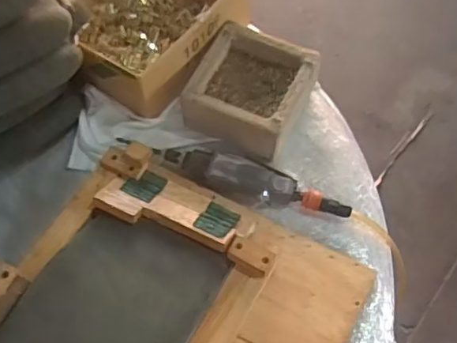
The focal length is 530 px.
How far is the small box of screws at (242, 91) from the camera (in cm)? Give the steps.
Edge pixels: (274, 37), (227, 144)
Real size ≈ 17.9 cm
Apparent size = √((274 − 227)² + (144 − 37)²) = 117 px
Distance from the camera = focal length × real size / apparent size = 530 × 17.9 / 117 = 81.1 cm
